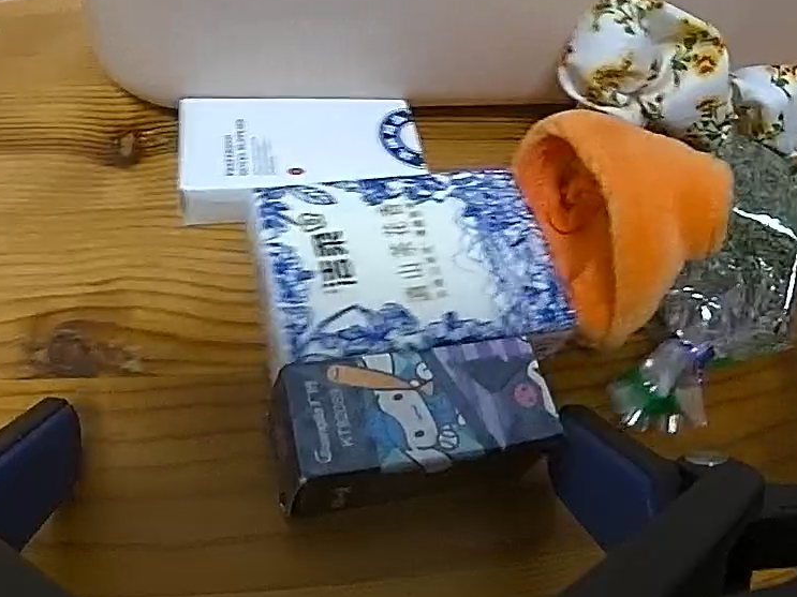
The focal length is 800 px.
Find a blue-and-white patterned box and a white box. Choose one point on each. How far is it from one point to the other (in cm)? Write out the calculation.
Blue-and-white patterned box: pixel (419, 258), depth ≈ 16.7 cm
White box: pixel (240, 147), depth ≈ 19.3 cm
Gap in the image plane ≈ 4.7 cm
Depth gap = 19.3 - 16.7 = 2.6 cm
Straight-line distance = √(gap in the image plane² + depth gap²) = √(4.7² + 2.6²) = 5.4 cm
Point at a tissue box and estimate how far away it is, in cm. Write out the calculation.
Position in the image: (366, 428)
Edge pixels: (404, 353), (424, 489)
Size in pixels = √((424 - 404)² + (489 - 353)²) = 137 px
Real size ≈ 2.6 cm
Distance = focal length × real size / size in pixels = 800 × 2.6 / 137 = 15.2 cm
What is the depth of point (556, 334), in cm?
16.1
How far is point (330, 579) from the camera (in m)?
0.142
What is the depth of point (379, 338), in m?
0.153
